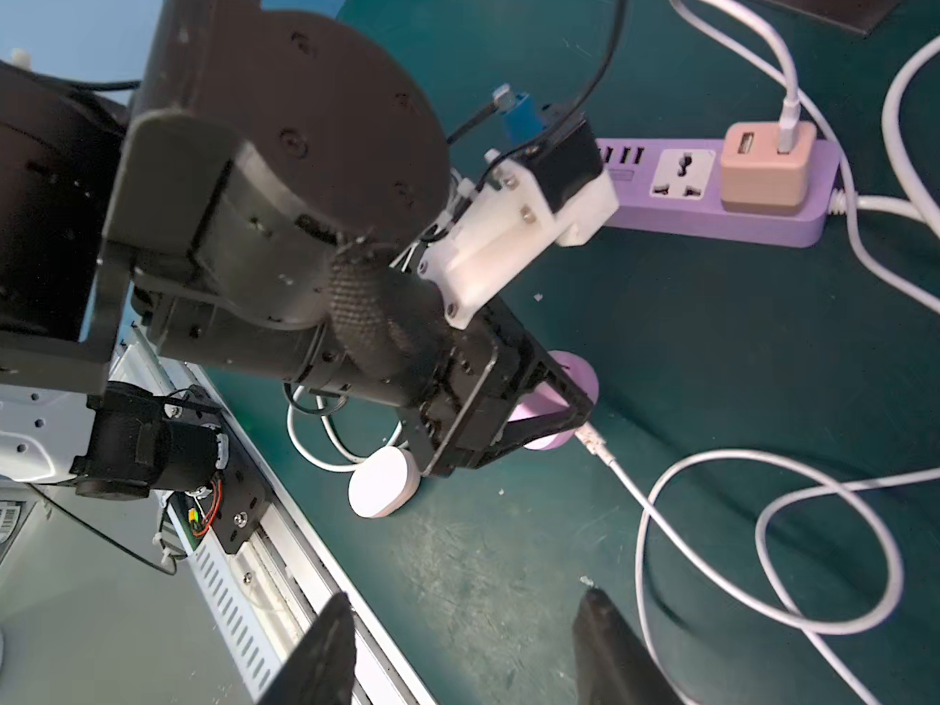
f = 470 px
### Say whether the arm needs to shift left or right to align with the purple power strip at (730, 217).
right

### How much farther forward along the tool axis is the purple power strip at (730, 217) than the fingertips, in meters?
about 0.24 meters

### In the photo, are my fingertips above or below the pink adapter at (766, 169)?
below

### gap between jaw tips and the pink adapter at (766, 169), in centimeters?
about 27 centimeters

